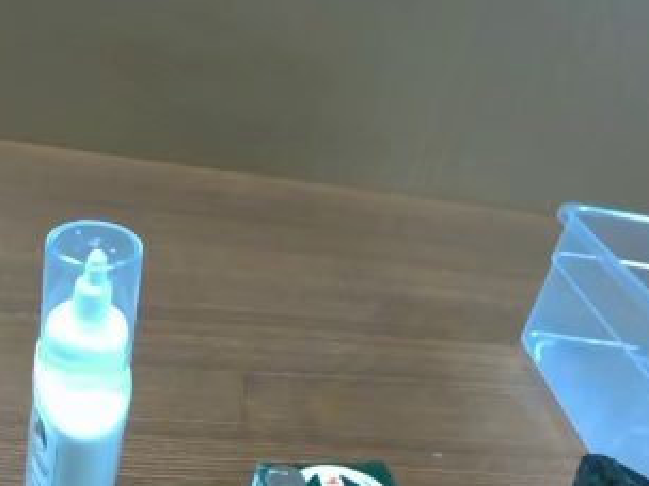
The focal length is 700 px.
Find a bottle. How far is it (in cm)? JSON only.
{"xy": [92, 265], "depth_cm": 19.4}
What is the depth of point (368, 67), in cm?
59.2
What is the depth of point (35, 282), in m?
0.424
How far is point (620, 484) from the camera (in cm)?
8.3
